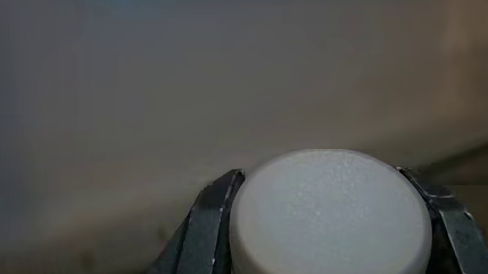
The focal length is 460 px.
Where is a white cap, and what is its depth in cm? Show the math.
Location: (330, 223)
Endpoints: (232, 259), (428, 259)
Apparent size = 428 - 232 = 196 px
Actual size ~ 3.2 cm
Distance = focal length * actual size / apparent size = 460 * 3.2 / 196 = 7.5 cm
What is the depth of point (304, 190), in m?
0.083
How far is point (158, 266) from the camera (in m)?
0.074
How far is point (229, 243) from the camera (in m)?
0.079
